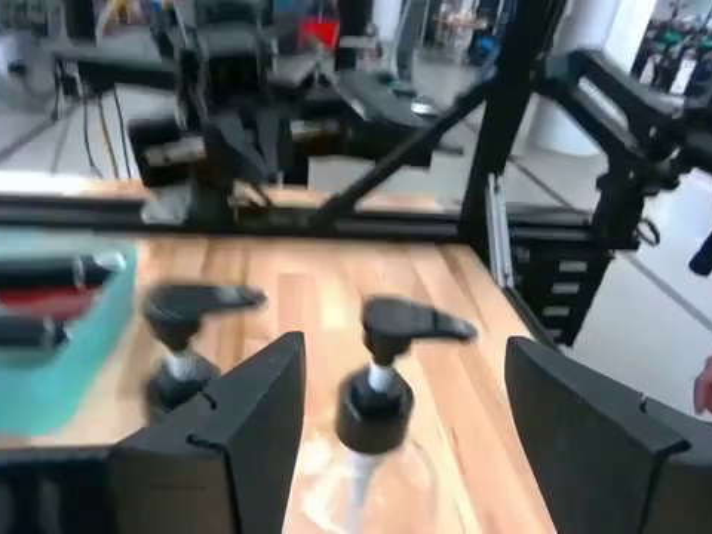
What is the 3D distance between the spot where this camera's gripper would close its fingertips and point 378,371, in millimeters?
77

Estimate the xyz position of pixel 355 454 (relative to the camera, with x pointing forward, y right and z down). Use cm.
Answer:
(20.1, 0.0, 7.9)

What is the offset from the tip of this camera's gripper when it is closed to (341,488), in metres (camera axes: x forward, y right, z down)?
(0.235, -0.023, 0.140)

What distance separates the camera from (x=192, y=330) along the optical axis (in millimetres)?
165

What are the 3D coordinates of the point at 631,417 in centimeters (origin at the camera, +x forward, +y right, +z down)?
(6.7, 3.9, 2.1)

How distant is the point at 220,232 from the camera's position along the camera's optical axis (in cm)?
63.6

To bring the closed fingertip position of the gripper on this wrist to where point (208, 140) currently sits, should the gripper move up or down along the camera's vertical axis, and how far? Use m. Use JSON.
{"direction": "up", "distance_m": 0.126}

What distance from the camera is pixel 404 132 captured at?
0.854 meters

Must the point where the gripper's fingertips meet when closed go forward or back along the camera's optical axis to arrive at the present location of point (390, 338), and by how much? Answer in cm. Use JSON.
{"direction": "forward", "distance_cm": 5.9}

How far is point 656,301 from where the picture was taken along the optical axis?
7.261 ft

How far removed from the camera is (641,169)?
0.663m

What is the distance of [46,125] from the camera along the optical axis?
338.5 cm

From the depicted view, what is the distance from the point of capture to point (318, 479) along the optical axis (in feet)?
1.142

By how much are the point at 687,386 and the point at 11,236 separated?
203.9 centimetres

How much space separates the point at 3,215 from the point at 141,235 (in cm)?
16.1

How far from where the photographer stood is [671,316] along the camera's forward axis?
6.927ft

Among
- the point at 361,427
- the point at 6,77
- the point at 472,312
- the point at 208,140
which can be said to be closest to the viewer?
the point at 361,427

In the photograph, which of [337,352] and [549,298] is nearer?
[337,352]

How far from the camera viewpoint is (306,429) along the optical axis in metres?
0.386

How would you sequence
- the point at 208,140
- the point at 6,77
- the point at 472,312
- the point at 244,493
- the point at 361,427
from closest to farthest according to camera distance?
the point at 244,493, the point at 361,427, the point at 208,140, the point at 472,312, the point at 6,77

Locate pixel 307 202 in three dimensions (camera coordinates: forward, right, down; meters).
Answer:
(0.709, -0.070, -0.094)

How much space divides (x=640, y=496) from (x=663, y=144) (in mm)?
729

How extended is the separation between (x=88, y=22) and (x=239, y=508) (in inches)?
41.47

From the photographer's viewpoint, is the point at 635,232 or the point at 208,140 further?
the point at 635,232

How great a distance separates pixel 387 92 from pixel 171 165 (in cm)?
79.9

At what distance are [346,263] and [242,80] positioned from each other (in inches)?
10.59

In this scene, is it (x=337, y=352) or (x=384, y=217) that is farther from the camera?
(x=384, y=217)
